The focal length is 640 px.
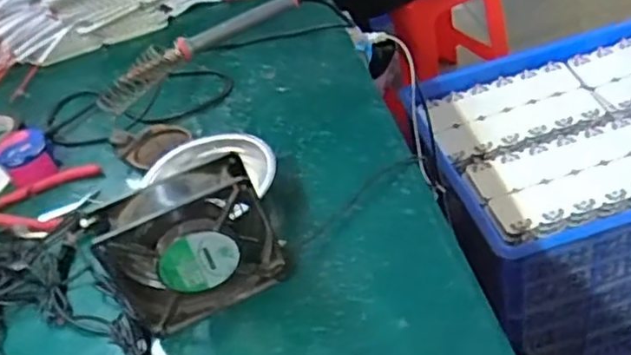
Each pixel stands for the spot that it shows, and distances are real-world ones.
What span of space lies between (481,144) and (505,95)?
5.90 inches

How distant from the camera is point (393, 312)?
0.499 meters

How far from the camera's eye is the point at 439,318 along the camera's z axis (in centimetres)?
48.2

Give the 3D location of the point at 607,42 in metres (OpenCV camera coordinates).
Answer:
(0.583, -0.268, 1.225)

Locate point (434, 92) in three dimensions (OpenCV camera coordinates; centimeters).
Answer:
(23.1, -16.4, 121.7)

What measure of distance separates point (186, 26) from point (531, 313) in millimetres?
680

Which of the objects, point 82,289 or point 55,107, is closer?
point 82,289

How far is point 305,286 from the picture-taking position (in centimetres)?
54.3

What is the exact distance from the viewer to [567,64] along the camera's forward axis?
4.001ft

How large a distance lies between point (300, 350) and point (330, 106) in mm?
297

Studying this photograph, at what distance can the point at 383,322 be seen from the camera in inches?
19.52

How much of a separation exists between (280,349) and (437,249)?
14.9cm

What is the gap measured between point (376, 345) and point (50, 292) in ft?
0.984

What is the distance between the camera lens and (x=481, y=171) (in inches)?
40.08

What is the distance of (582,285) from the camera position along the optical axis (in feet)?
3.206

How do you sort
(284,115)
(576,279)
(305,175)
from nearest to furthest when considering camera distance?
(305,175) < (284,115) < (576,279)

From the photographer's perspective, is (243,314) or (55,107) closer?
(243,314)

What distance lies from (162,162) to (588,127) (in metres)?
0.745

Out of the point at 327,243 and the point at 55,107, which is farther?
the point at 55,107

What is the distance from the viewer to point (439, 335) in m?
0.472

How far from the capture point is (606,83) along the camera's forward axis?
3.805 ft

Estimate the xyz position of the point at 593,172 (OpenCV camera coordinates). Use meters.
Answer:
(0.432, -0.008, 0.959)

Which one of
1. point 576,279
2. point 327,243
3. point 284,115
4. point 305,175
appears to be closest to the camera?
point 327,243
